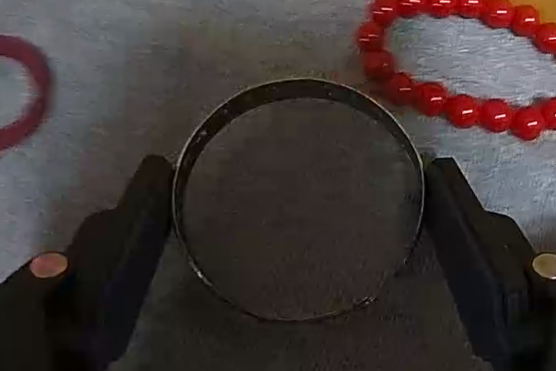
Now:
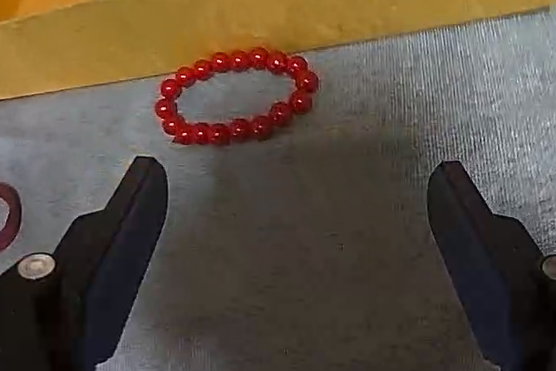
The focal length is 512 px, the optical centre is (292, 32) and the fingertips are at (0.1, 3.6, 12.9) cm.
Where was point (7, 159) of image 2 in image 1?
[45, 10]
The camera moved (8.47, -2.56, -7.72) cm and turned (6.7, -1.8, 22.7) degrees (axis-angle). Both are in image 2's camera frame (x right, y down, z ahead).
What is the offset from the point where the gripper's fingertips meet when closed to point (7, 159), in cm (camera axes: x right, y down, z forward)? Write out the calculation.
In image 1: (45, 10)
Lens distortion: too large to triangulate
Depth by eye ≈ 25.6 cm
Right of the camera ≈ -16.4 cm
Down from the camera ≈ 7.3 cm
From the fingertips = (right, down, depth) − fingertips = (-16.4, 7.3, 25.6) − (0.1, 3.6, 12.9) = (-16.5, 3.7, 12.7) cm
Is that point where the fingertips would close? no
